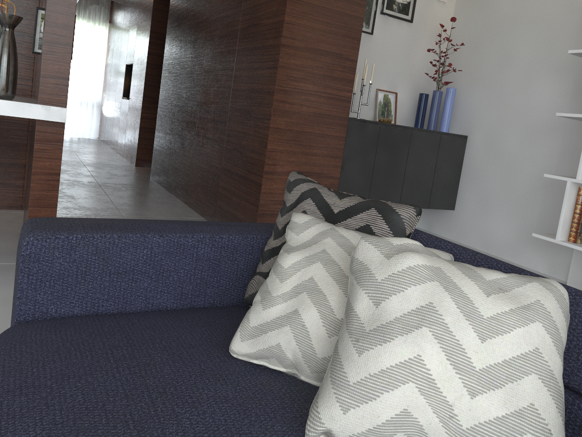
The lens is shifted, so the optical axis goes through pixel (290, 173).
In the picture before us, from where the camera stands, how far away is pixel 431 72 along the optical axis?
13.4ft

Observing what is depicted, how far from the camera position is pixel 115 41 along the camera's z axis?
831cm

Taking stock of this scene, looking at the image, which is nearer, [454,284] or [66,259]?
[454,284]

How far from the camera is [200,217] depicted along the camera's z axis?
389 centimetres

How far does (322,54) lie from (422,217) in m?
1.83

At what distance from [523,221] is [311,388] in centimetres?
284

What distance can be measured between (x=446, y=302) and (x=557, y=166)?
109 inches

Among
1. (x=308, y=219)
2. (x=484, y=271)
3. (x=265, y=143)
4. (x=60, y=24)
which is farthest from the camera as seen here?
(x=265, y=143)

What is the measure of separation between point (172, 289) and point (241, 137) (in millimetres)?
2085

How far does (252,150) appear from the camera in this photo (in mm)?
3190

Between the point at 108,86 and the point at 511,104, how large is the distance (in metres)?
7.03

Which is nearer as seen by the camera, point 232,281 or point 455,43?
point 232,281

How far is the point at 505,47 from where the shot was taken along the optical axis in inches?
142

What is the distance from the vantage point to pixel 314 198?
4.55ft

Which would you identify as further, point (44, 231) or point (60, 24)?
point (60, 24)

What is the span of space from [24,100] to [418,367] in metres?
2.12

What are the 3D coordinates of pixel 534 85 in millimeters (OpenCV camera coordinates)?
(1646, -598, 3393)

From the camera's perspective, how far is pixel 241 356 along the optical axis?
1044 mm

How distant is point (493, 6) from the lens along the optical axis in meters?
3.74

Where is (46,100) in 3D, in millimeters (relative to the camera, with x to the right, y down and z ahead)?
(-1007, -299, 2066)

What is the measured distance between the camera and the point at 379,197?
3516 millimetres

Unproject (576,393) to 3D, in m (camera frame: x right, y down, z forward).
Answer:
(0.50, 0.39, 0.88)

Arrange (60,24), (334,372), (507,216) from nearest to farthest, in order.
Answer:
(334,372)
(60,24)
(507,216)
